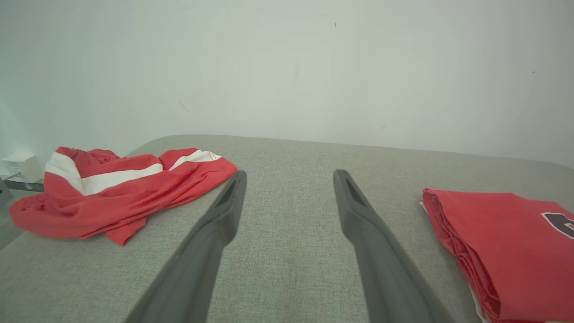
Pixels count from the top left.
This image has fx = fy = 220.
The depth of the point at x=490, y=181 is 37 centimeters.
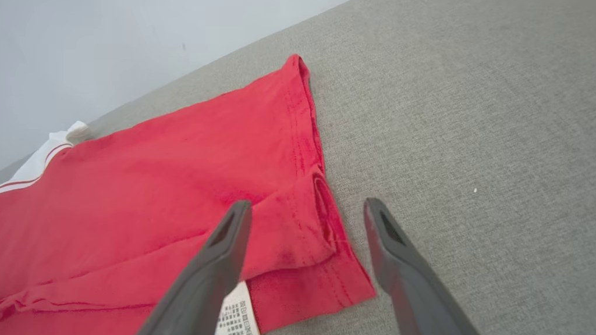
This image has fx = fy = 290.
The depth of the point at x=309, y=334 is 13 centimeters.
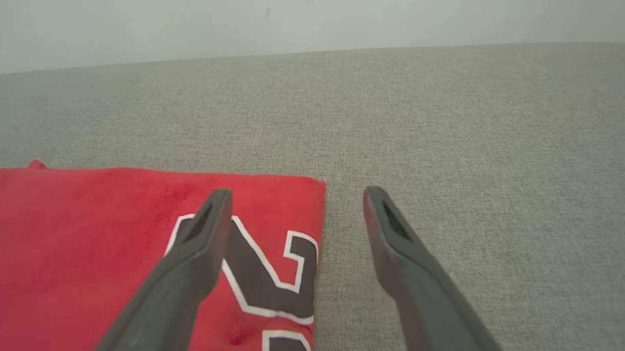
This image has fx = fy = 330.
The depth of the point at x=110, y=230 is 16 centimeters.
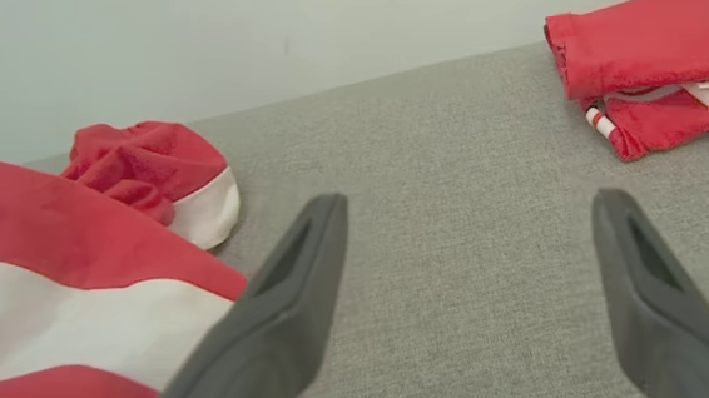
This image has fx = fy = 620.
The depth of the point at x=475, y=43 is 63 centimeters.
